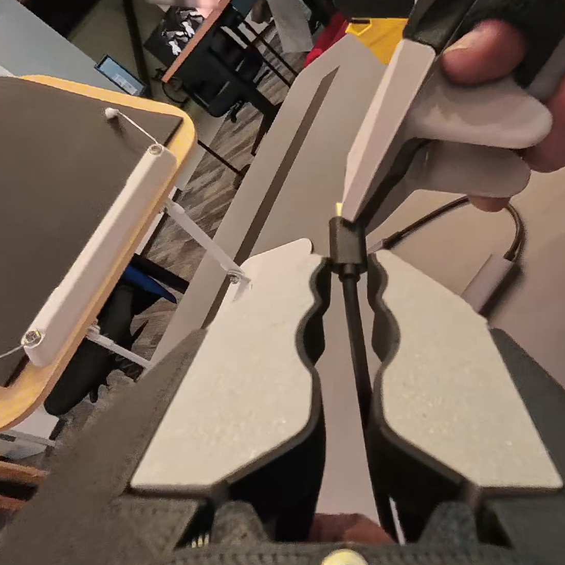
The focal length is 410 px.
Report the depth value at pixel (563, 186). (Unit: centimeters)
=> 24.0
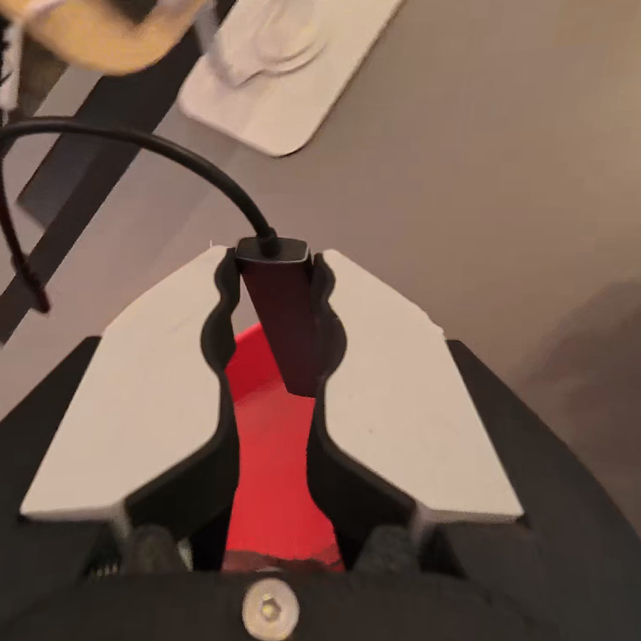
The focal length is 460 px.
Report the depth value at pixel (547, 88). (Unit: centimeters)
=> 37.6
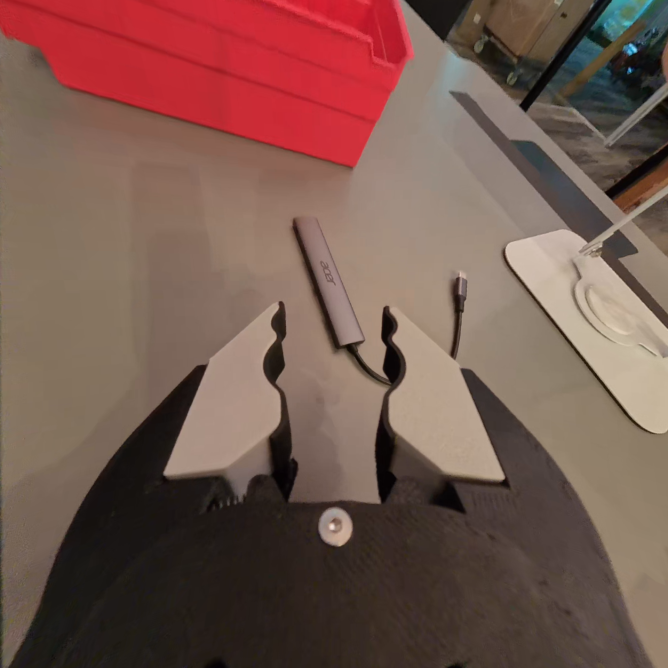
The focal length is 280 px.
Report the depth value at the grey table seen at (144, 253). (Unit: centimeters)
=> 19.3
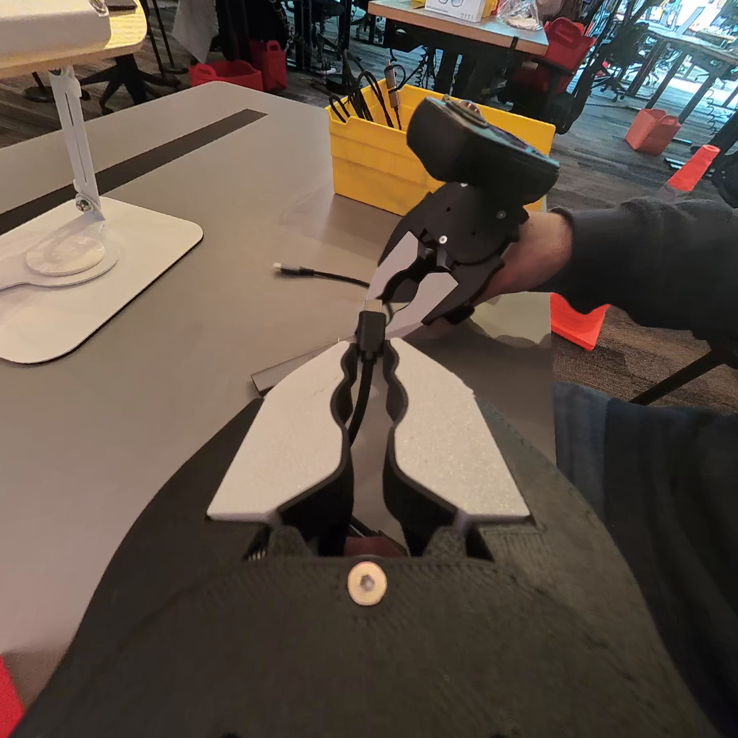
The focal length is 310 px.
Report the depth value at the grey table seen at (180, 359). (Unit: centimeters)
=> 26.6
